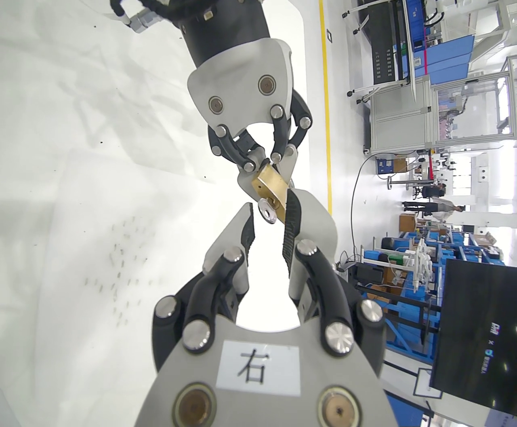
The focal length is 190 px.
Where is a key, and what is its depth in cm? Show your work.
Pixel: (267, 210)
Endpoints: (258, 200), (275, 222)
Size in the image = sqrt((275 - 258)**2 + (222 - 200)**2) = 28 px
Physical size ~ 2.1 cm
Distance from the camera = focal length * physical size / size in the image = 190 * 2.1 / 28 = 14.2 cm
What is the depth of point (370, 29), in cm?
250.9
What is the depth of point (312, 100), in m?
1.947
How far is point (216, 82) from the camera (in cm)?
12.3
